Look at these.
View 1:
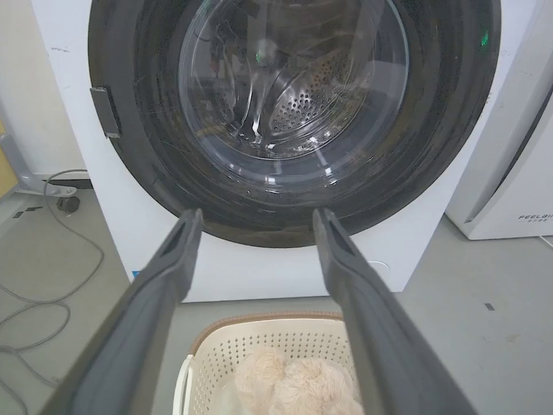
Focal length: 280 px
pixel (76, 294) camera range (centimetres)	66.7
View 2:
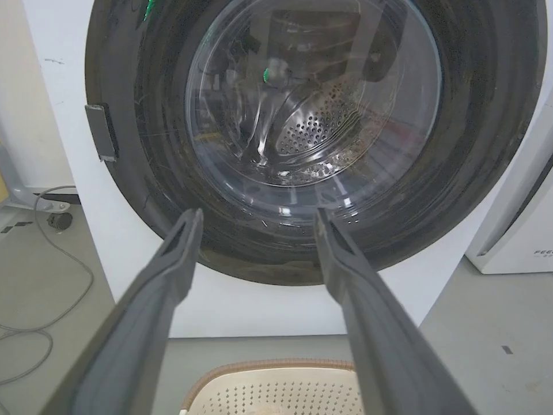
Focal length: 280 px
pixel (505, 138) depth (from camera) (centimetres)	33.0
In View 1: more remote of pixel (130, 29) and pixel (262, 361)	pixel (262, 361)
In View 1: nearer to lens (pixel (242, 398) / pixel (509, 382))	pixel (242, 398)
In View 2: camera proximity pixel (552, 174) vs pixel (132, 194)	pixel (132, 194)
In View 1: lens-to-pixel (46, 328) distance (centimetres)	59.5
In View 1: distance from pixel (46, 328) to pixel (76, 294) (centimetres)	9.3
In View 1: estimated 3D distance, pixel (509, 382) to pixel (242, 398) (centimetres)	53.3
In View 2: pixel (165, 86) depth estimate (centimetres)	29.8
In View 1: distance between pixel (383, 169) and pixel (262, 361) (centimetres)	32.9
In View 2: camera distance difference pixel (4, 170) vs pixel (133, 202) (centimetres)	46.3
